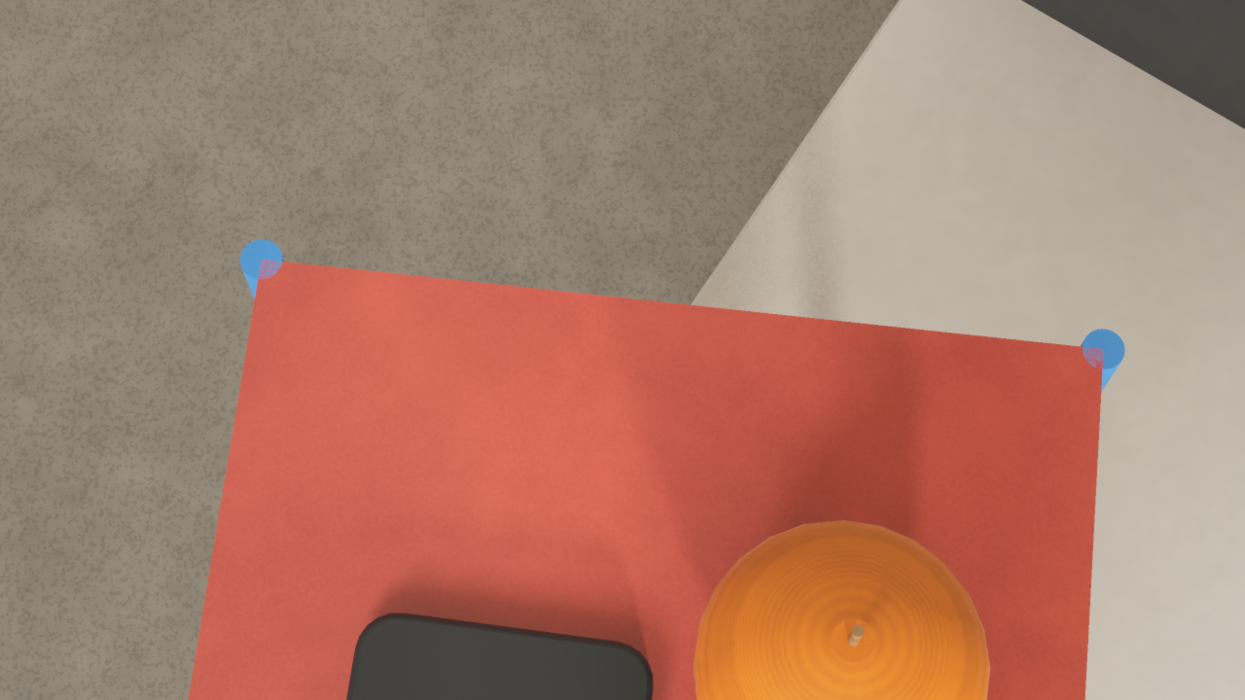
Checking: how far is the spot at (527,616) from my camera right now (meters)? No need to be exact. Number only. 0.6
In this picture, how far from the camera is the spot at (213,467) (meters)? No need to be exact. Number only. 2.2
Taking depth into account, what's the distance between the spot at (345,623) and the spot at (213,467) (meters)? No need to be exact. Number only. 1.7
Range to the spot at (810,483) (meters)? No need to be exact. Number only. 0.6
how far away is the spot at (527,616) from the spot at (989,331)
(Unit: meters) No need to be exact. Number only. 0.7
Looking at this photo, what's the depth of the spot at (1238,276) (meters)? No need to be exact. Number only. 1.3
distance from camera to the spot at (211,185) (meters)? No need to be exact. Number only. 2.3
